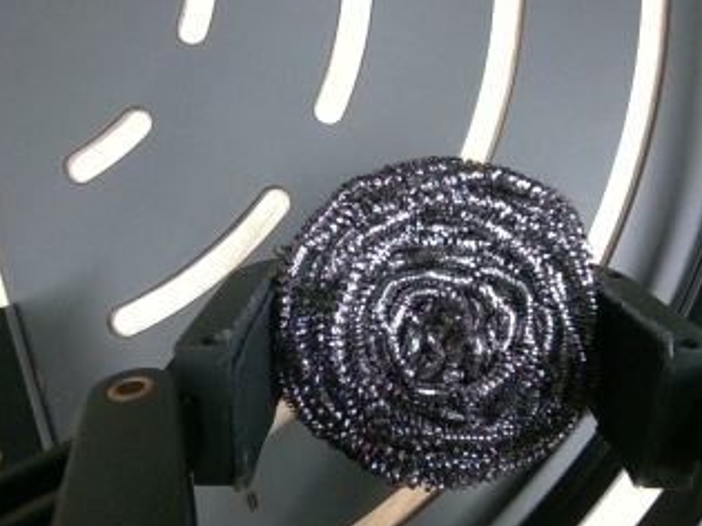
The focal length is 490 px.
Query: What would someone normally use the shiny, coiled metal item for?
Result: Scrubbing pots and pans
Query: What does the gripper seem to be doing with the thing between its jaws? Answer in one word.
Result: Holding
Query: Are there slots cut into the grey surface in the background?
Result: Yes, the grey surface has several curved slots in it.
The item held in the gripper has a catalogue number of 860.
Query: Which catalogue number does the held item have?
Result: The held item's catalogue number is 860.
Query: Who's farther from the camera here, point (36, 420) or the steel scourer @ (433, 319)?
Result: Point (36, 420).
Query: For the log: distance between point (663, 206) and the steel scourer @ (433, 319)? Roughly is fine. Write numbers in words.
Result: Eighty-nine millimetres.
